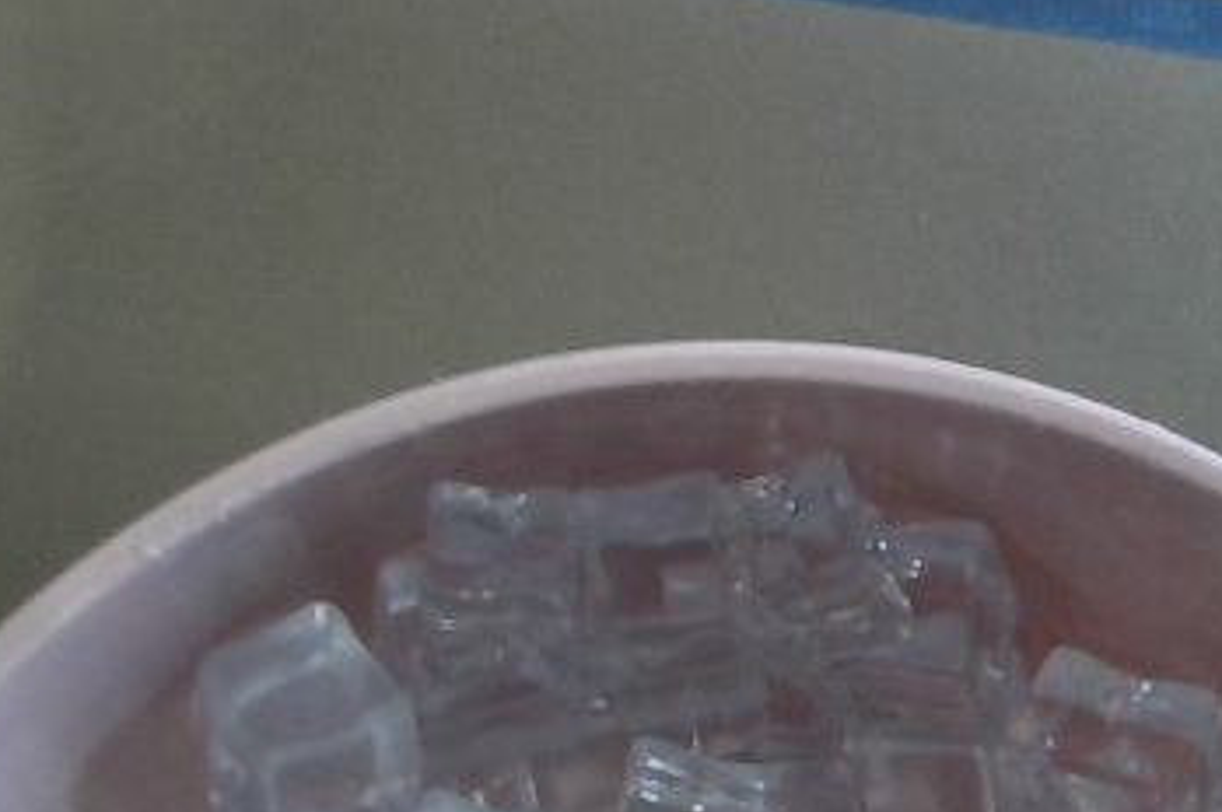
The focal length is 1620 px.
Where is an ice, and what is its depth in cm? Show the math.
Location: (313, 740)
Endpoints: (213, 763), (414, 740)
Size in the image = sqrt((414 - 213)^2 + (763 - 740)^2) = 202 px
Physical size: about 2.6 cm
Distance from the camera = focal length * physical size / size in the image = 1620 * 2.6 / 202 = 20.9 cm
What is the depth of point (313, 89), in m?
0.25
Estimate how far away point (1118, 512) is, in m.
0.17
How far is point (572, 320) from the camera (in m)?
0.25
